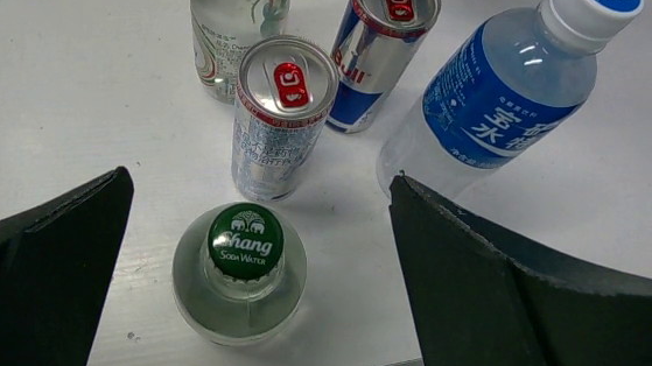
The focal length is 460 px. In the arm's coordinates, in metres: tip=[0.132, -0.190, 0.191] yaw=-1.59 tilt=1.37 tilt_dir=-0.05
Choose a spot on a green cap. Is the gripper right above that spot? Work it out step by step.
Green cap: pixel (246, 234)
Where the gripper would land: (253, 201)
Error right in the image ≈ -0.002 m
Error up in the image ≈ -0.013 m
Image right, in the arm's axes = (cos(yaw), sin(yaw)) = (cos(-1.59), sin(-1.59)) = (-0.019, -1.000)
Image up, in the arm's axes = (-sin(yaw), cos(yaw)) = (1.000, -0.019)
Move = error right · image right + error up · image up = -0.002 · (-0.019, -1.000) + (-0.013) · (1.000, -0.019) = (-0.013, 0.002) m
Target = tip + move = (0.132, -0.190) + (-0.013, 0.002) = (0.119, -0.188) m
Length of the move = √((-0.013)² + 0.002²) = 0.013 m
Lined up (within 0.02 m)? 0.013 < 0.02, so yes
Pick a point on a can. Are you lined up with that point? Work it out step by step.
Can: pixel (393, 5)
Where the gripper would land: (253, 201)
Error right in the image ≈ 0.079 m
Error up in the image ≈ 0.133 m
Image right, in the arm's axes = (cos(yaw), sin(yaw)) = (cos(-1.59), sin(-1.59)) = (-0.019, -1.000)
Image up, in the arm's axes = (-sin(yaw), cos(yaw)) = (1.000, -0.019)
Move = error right · image right + error up · image up = 0.079 · (-0.019, -1.000) + 0.133 · (1.000, -0.019) = (0.131, -0.082) m
Target = tip + move = (0.132, -0.190) + (0.131, -0.082) = (0.263, -0.272) m
Length of the move = √(0.131² + (-0.082)²) = 0.155 m
Lined up (within 0.02 m)? 0.155 ≥ 0.02, so no
